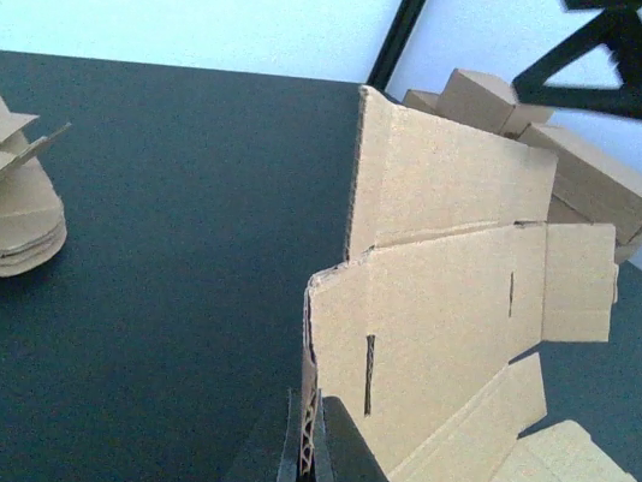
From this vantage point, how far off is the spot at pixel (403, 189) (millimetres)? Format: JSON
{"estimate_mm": 164}
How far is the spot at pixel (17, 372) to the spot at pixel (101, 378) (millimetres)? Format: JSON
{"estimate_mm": 39}
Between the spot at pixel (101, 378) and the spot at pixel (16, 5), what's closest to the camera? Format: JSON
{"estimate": "spot at pixel (101, 378)"}
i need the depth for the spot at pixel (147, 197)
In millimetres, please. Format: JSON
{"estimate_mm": 371}
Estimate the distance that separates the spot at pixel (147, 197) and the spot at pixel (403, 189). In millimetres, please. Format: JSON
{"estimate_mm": 266}
